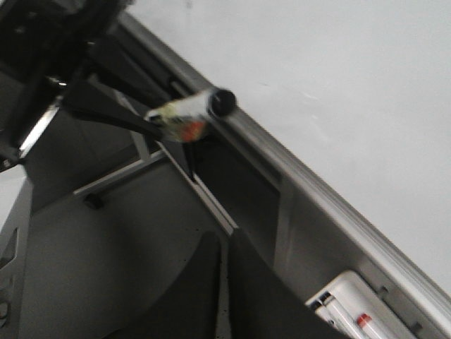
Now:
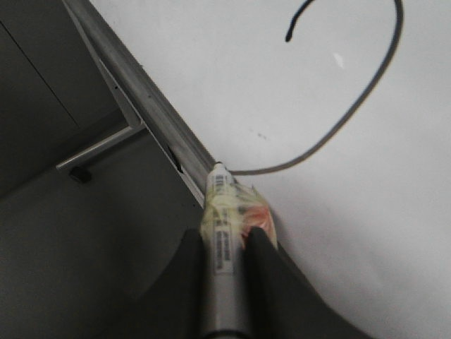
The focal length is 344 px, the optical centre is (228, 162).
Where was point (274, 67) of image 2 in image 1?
[270, 50]
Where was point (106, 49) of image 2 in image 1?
[164, 56]
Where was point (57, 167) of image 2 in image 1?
[74, 193]
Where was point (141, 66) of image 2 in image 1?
[188, 63]
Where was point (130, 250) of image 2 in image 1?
[137, 270]
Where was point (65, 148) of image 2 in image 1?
[82, 177]
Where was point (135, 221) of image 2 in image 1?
[142, 244]
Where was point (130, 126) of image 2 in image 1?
[141, 159]
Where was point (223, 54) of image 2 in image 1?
[241, 47]
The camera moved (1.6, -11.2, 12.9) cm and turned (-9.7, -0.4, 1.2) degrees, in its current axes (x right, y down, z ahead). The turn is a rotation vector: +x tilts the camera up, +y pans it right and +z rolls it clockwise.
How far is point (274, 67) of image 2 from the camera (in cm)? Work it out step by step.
In image 1: (270, 50)
Lens distortion: small
With the camera's turn undone = (270, 50) rotated by (9.7, 0.4, -1.2) degrees = (272, -20)
Parallax in y = -20 - 67 = -87 px
Pixels from centre = -20 - 162 = -182 px
Depth = (focal length * move down - pixels from centre * move ahead) / parallax = (344 * (-11.2) - (-182) * 12.9) / (-87) = (-3852.8 - (-2347.8)) / (-87) = -1505 / (-87) = 17.3 cm
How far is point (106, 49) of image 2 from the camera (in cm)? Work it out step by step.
In image 1: (164, 56)
Lens distortion: small
With the camera's turn undone = (164, 56) rotated by (9.7, 0.4, -1.2) degrees = (159, -10)
Parallax in y = -10 - 49 = -59 px
Pixels from centre = -10 - 162 = -172 px
Depth = (focal length * move down - pixels from centre * move ahead) / parallax = (344 * (-11.2) - (-172) * 12.9) / (-59) = (-3852.8 - (-2218.8)) / (-59) = -1634 / (-59) = 27.7 cm
